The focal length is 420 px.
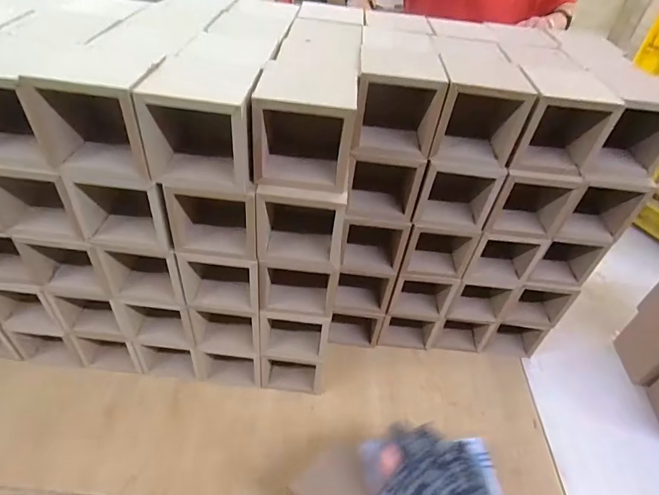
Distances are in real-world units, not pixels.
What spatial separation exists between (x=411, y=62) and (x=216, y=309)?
25.5 centimetres

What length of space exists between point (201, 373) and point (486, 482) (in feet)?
0.910

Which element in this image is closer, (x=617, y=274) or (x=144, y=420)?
(x=144, y=420)

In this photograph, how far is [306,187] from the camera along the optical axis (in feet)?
0.927

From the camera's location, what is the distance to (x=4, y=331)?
395mm

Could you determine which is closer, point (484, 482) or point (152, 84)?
point (152, 84)

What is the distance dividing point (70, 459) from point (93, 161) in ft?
0.879

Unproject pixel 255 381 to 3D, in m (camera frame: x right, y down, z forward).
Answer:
(-0.075, 0.137, 0.426)

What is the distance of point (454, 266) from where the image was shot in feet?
1.340

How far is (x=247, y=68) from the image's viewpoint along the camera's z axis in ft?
0.895

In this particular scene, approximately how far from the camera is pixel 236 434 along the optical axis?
1.295ft

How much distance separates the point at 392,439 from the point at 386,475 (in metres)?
0.028

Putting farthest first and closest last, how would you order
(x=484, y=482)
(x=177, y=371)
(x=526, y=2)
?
1. (x=526, y=2)
2. (x=177, y=371)
3. (x=484, y=482)

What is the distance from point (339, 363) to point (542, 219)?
0.250 metres

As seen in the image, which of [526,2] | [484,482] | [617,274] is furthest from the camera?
[526,2]

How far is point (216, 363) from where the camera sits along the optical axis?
431 mm

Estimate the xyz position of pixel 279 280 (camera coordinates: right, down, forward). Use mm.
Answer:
(-45, 29, 374)

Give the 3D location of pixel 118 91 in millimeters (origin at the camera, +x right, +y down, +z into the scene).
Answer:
(-117, -87, 231)

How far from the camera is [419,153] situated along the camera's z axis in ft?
1.060

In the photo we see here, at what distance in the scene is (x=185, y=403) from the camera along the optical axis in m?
0.413

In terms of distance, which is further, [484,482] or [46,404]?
[46,404]

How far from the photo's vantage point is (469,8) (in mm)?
1112

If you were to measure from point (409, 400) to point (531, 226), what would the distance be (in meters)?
0.215
